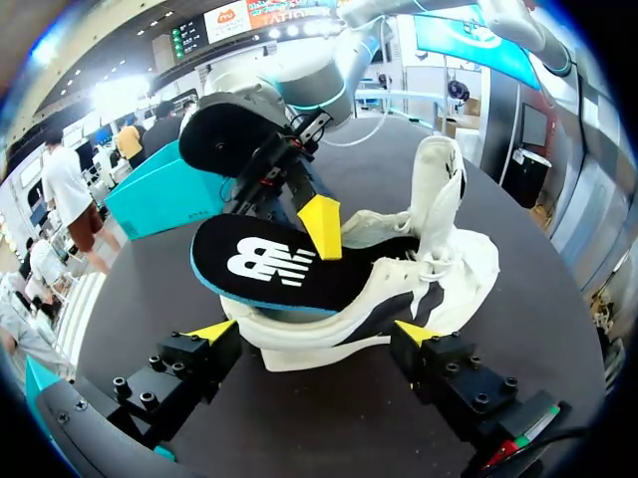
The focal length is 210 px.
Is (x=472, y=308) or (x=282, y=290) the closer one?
(x=282, y=290)

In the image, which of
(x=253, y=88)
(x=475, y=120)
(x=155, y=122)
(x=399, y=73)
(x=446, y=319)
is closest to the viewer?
(x=446, y=319)

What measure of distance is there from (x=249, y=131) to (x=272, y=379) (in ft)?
0.731

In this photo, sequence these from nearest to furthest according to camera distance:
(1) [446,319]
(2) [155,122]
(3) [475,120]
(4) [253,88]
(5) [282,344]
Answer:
1. (5) [282,344]
2. (1) [446,319]
3. (4) [253,88]
4. (2) [155,122]
5. (3) [475,120]

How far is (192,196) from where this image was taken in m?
0.347

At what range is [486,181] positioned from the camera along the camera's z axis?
36.7 cm

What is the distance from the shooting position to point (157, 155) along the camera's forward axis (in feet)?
1.650

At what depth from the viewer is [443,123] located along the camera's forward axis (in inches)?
44.50

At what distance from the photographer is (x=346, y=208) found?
347 millimetres

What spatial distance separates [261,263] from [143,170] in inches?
24.91

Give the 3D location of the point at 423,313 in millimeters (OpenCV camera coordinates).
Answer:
(85, 55, 147)

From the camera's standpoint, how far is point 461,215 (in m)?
0.298

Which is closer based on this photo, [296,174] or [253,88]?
[296,174]

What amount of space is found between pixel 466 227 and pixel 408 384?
10.01 inches

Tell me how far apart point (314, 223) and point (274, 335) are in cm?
7.9

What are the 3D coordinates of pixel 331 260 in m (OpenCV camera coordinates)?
(0.010, 0.011, 0.148)

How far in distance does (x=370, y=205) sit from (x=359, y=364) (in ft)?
0.829

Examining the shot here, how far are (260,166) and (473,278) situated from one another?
0.683 feet

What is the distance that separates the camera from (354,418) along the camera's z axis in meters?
0.136

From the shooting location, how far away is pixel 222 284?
0.091m

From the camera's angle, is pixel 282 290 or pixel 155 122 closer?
pixel 282 290

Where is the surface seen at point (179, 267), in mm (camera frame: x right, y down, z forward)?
(-231, 39, 300)

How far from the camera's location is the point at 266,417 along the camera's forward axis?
0.469ft
